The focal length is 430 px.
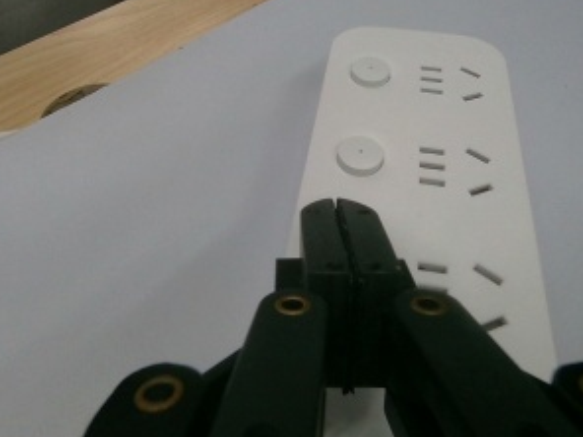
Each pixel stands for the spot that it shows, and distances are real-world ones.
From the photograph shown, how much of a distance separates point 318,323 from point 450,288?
53mm

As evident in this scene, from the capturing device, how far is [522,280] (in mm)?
109

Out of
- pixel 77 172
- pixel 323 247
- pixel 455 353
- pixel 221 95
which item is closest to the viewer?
pixel 455 353

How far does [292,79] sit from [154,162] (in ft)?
0.249

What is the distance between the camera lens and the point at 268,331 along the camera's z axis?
66 millimetres

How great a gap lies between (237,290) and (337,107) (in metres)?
0.070

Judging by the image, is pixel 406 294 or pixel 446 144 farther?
pixel 446 144

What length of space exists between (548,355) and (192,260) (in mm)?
107

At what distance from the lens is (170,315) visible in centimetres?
13.7

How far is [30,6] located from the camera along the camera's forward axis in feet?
4.571

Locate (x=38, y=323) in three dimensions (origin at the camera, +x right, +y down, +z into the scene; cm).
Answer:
(-8.1, 3.4, 13.6)

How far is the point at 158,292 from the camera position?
142 millimetres

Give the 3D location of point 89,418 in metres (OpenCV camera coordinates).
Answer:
(-0.057, 0.056, 0.120)

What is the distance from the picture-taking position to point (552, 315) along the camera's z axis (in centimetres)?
13.5

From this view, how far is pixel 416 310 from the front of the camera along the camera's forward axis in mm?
71

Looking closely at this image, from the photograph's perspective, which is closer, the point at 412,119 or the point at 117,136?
the point at 412,119

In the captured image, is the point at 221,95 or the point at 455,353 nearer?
the point at 455,353

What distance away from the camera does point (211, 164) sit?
172 mm

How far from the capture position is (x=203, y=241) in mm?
152

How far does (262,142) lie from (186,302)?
0.075 m

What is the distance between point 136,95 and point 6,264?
9.2 cm

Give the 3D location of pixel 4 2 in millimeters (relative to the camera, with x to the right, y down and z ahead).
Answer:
(-955, -719, 1407)

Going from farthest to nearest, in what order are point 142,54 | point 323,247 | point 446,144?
1. point 142,54
2. point 446,144
3. point 323,247
